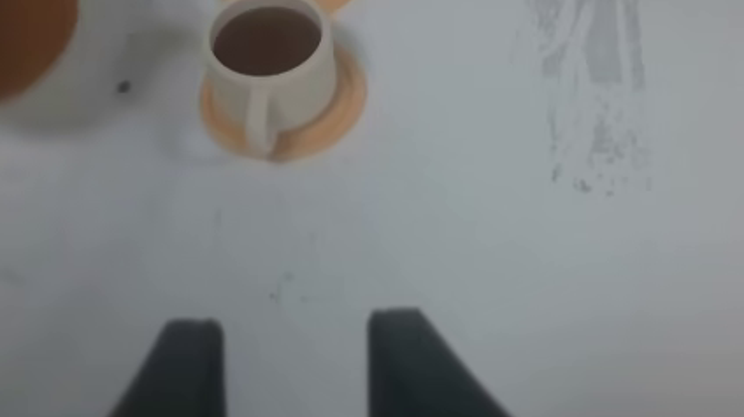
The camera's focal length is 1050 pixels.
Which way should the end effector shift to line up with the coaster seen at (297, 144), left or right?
right
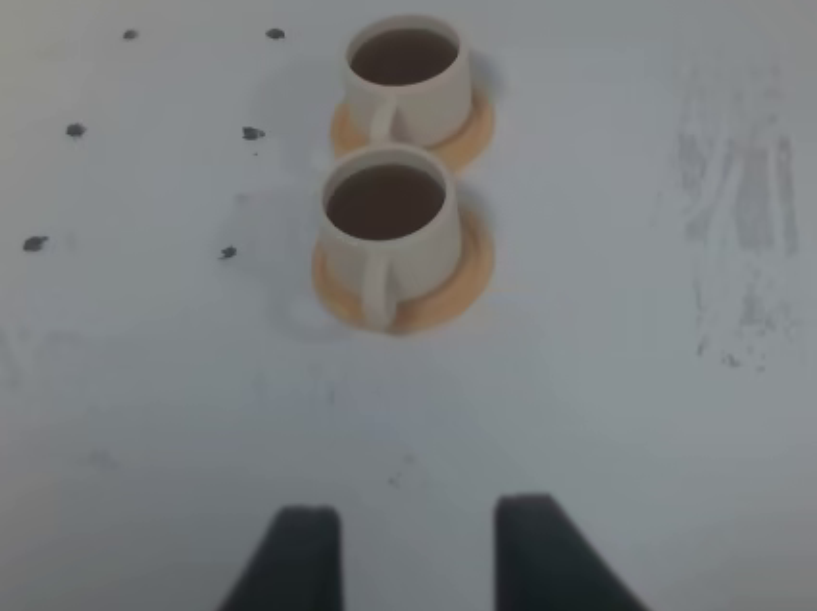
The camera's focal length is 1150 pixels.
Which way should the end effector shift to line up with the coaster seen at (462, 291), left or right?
right
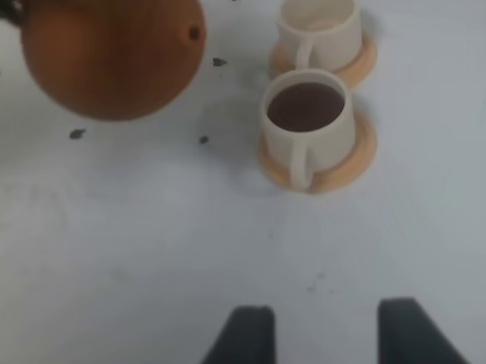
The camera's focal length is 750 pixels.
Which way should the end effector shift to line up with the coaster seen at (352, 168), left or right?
right
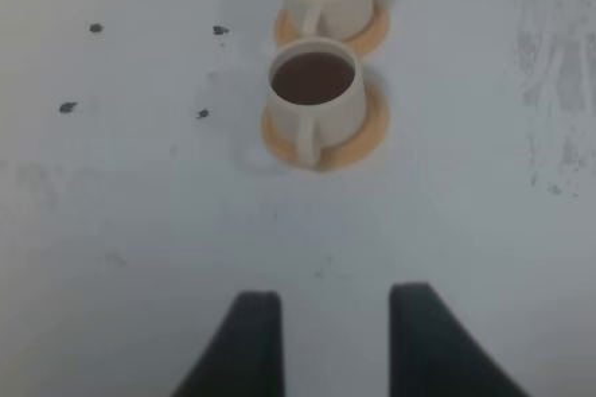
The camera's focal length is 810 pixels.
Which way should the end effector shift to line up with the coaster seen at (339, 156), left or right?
right
